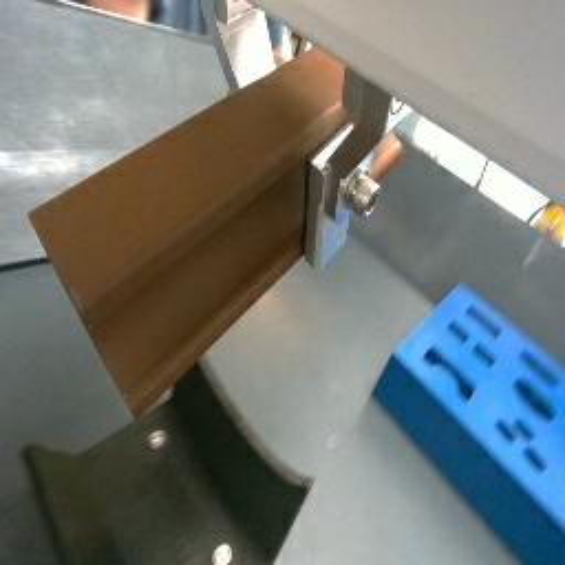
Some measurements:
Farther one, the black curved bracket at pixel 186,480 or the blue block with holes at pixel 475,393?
the blue block with holes
